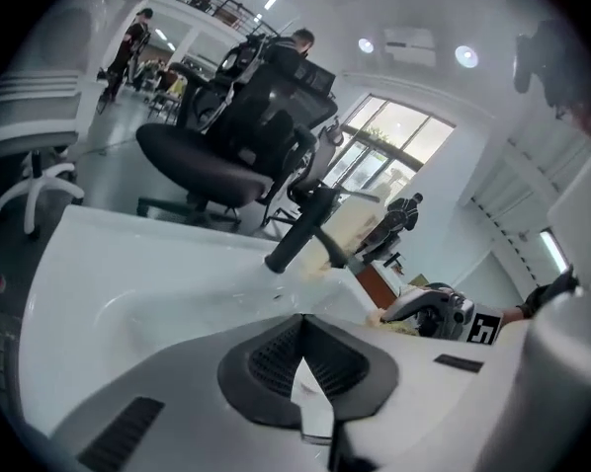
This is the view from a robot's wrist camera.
the spot at pixel x=231, y=294 distance from viewpoint (m): 0.19
nearer the camera, the spot at pixel x=409, y=250 or the spot at pixel x=363, y=280: spot at pixel x=363, y=280
farther one between the spot at pixel x=379, y=147 and the spot at pixel x=420, y=249: spot at pixel x=379, y=147
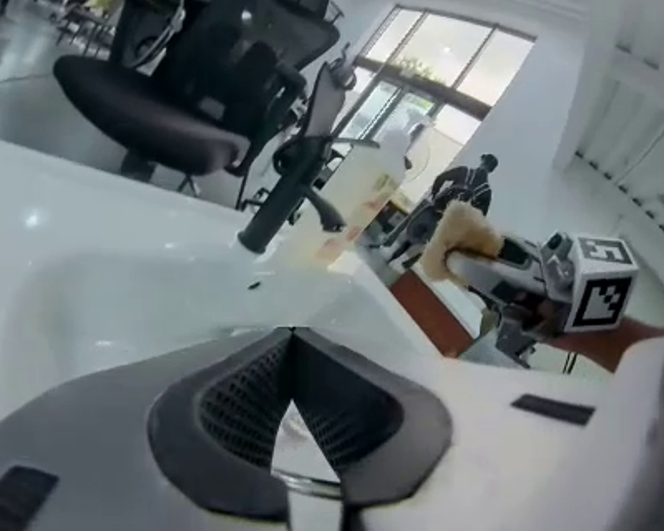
the spot at pixel x=405, y=248 distance from viewpoint (m): 2.79
nearer the camera, the spot at pixel x=346, y=27 or the spot at pixel x=209, y=218: spot at pixel x=209, y=218
farther one between the spot at pixel x=467, y=171 and the spot at pixel x=458, y=208: spot at pixel x=467, y=171
